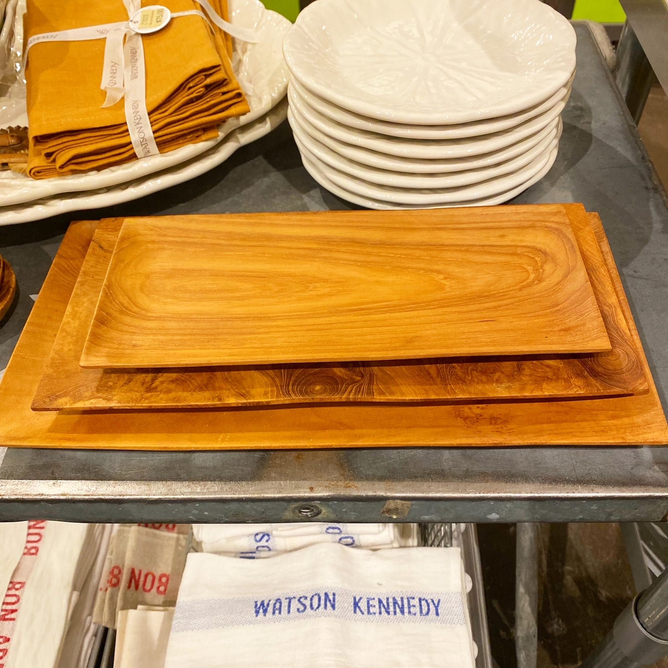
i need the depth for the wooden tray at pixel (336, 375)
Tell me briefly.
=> Maybe 62.9 centimeters.
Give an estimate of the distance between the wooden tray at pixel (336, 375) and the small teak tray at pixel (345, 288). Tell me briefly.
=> 6.0 centimeters
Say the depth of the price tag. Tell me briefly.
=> 79.1 centimeters, roughly.
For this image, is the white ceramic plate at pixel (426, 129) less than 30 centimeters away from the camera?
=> nope
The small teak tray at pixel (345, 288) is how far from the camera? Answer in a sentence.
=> I'd say 62.9 centimeters.
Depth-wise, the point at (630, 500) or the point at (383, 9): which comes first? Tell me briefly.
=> The point at (630, 500), it seems.
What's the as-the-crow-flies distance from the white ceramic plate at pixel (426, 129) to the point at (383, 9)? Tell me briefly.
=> Just about 18.3 centimeters.
